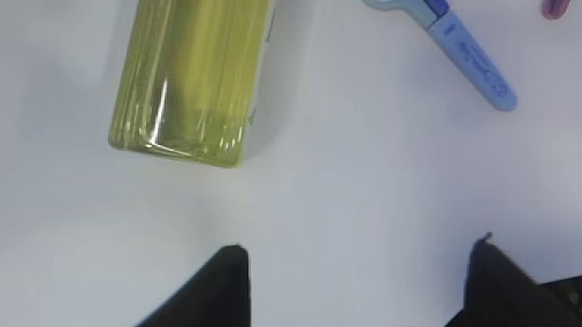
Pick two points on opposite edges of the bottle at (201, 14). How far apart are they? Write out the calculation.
Physical size ≈ 5.9 cm
Edges: (138, 1), (268, 28)
Apparent size = √((268 - 138)² + (28 - 1)²) = 133 px
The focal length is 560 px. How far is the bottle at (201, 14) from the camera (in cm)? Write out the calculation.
Depth = focal length × physical size / apparent size = 560 × 5.9 / 133 = 24.8 cm
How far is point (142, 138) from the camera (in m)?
0.246
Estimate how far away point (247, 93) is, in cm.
26.8
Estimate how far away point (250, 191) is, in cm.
30.8
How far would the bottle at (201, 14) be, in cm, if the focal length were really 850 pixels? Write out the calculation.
Depth = focal length × physical size / apparent size = 850 × 5.9 / 133 = 37.7 cm
